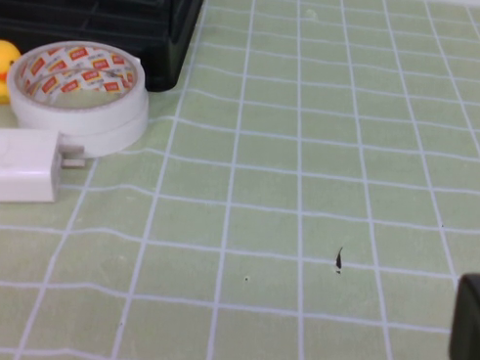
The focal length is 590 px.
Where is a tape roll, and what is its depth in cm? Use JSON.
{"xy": [81, 90], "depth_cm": 46.0}
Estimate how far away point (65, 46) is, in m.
0.447
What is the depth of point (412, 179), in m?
0.447
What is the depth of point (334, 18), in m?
0.615
